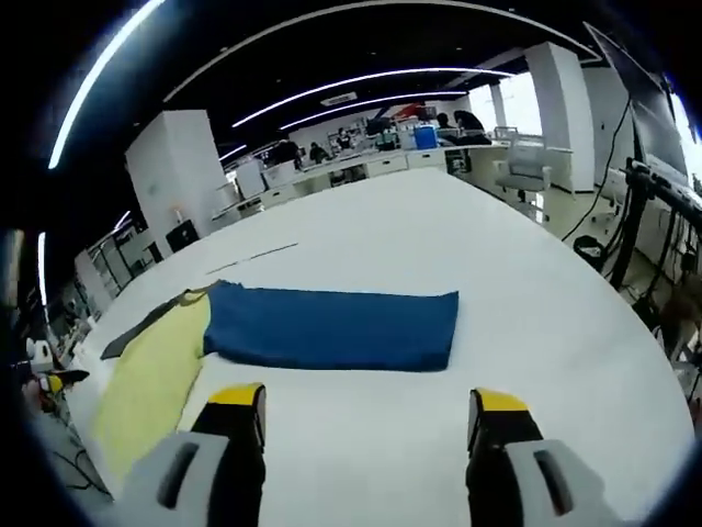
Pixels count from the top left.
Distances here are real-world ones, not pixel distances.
Query: I'd like to know the distance between point <298, 242> and point <404, 293>.
Result: 0.315 meters
Query: Please tell me the depth of point <298, 242> as seen from the camera.
Result: 0.487 meters
Query: For point <184, 401> and point <169, 244>, whose distance to the camera is larger?
Result: point <169, 244>
Query: How far off is point <353, 303> from whoever took this picture?
Result: 0.258 meters
Query: Measure how far point <169, 244> and point <184, 401> are from each other.
Result: 2.921 meters
Query: Distance of point <236, 148> relative to point <246, 261>?
Result: 5.812 meters
